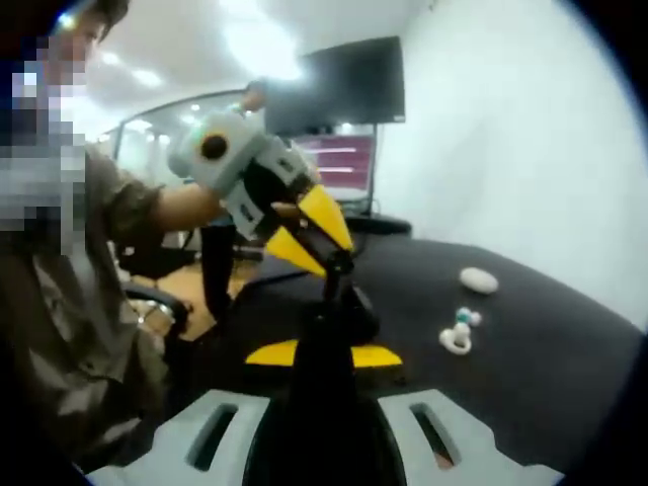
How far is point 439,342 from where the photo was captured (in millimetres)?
142

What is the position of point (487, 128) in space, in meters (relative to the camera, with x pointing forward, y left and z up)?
(0.569, -0.643, 0.456)

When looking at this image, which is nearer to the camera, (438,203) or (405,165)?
(438,203)

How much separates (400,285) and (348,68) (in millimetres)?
765

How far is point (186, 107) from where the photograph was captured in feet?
7.639

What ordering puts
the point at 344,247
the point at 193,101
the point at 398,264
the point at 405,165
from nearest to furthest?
the point at 344,247 < the point at 398,264 < the point at 405,165 < the point at 193,101

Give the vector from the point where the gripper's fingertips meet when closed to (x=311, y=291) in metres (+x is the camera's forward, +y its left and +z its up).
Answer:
(0.105, 0.026, 0.003)

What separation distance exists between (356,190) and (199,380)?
2.294ft

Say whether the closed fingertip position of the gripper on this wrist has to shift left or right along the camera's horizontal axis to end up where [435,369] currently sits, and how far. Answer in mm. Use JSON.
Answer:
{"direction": "right", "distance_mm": 64}

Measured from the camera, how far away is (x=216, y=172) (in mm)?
166

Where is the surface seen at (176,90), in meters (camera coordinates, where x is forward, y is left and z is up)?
(2.174, 2.409, 2.492)

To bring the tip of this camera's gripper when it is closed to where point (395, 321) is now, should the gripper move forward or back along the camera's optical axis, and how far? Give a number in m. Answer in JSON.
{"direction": "forward", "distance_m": 0.050}

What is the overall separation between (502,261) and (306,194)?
60.9cm

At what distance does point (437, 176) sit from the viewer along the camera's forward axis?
3.316 ft

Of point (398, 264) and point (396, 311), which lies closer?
point (396, 311)

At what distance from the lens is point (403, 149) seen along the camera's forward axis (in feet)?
4.794

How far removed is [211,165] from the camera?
0.160 m

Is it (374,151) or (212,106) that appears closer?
(374,151)

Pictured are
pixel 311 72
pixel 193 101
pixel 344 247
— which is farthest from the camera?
pixel 193 101

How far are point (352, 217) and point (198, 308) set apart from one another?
1.367 metres

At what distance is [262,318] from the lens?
169mm

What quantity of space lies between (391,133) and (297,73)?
4.153 feet

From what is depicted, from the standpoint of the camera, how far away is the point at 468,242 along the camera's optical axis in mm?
765

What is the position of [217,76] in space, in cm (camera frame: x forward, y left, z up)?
(217.8, 161.4, 251.3)

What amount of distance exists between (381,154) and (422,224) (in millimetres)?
1145

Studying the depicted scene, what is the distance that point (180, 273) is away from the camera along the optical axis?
202.0cm

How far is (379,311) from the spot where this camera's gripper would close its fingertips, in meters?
0.082
